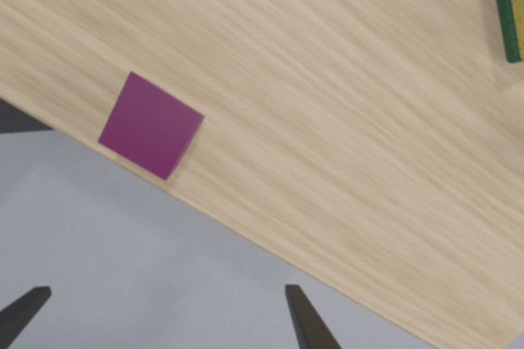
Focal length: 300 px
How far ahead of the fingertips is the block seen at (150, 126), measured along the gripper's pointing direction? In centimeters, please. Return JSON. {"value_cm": 2.7}
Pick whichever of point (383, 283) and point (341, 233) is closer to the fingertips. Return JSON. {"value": "point (341, 233)"}
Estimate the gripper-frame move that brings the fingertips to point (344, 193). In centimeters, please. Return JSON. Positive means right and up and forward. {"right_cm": 8.4, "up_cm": 2.0, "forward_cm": 5.8}
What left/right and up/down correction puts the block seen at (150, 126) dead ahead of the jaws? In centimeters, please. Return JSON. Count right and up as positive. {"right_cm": -0.8, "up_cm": 5.7}
